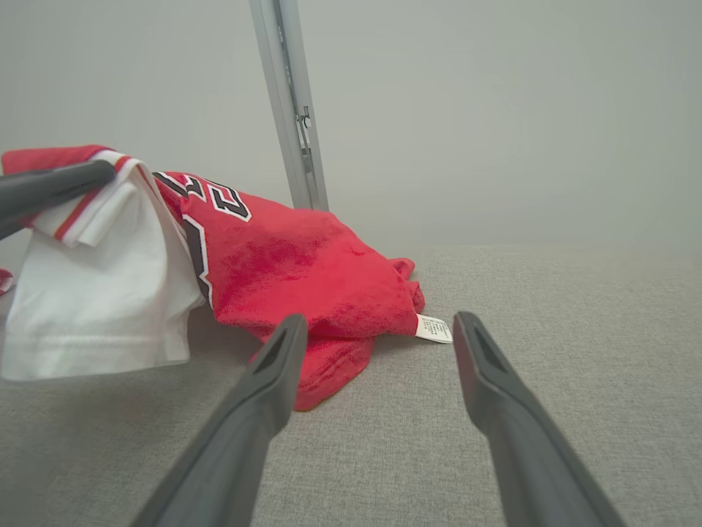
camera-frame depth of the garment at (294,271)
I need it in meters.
0.264 m
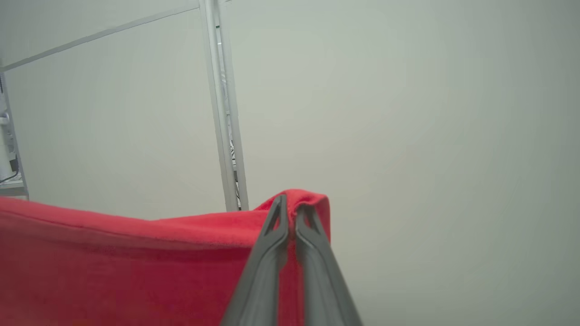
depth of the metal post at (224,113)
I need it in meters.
0.645 m
